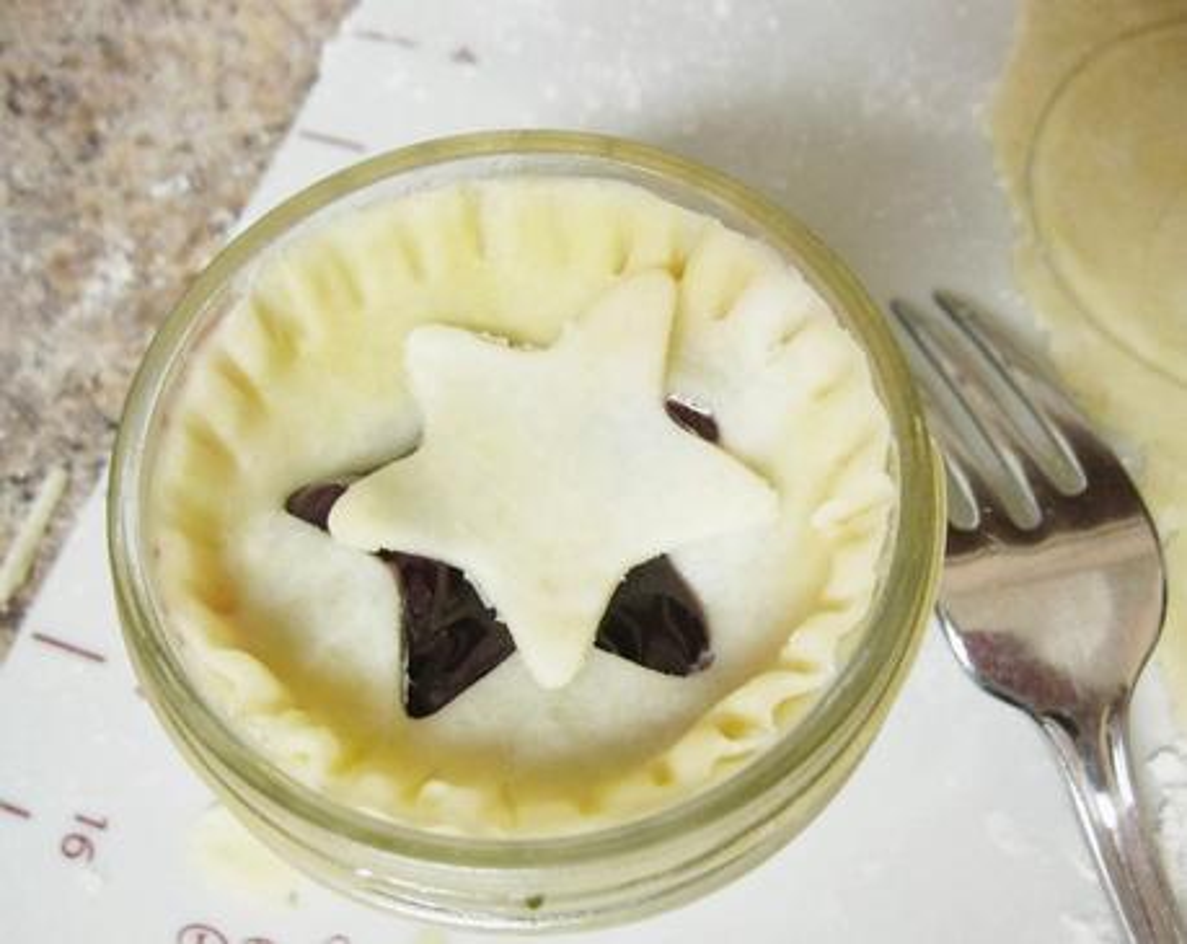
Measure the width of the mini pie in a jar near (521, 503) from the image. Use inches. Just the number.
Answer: 3.0
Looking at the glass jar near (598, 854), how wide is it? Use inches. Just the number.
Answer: 3.2
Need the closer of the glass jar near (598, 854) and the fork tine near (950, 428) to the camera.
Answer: glass jar
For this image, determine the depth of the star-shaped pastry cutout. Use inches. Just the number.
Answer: 11.4
